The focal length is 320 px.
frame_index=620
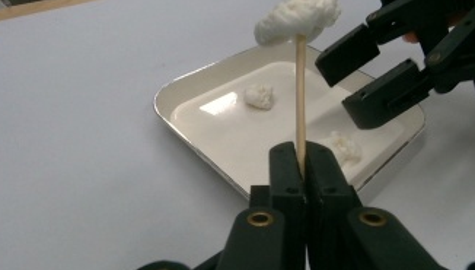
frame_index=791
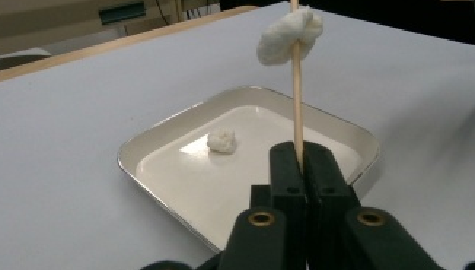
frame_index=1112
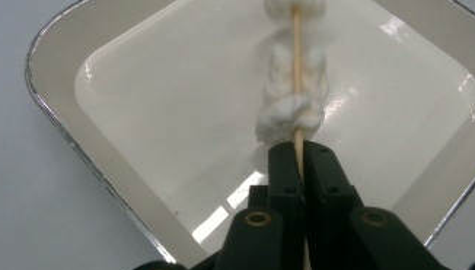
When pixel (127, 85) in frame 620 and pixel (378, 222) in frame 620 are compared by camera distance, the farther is pixel (127, 85) in frame 620.
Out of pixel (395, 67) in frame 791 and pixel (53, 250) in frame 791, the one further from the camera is pixel (395, 67) in frame 791.
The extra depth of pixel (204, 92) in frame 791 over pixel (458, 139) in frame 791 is 9 cm.
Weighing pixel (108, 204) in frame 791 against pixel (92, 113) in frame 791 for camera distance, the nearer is pixel (108, 204) in frame 791.
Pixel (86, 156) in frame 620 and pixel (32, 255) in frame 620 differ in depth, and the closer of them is pixel (32, 255) in frame 620.
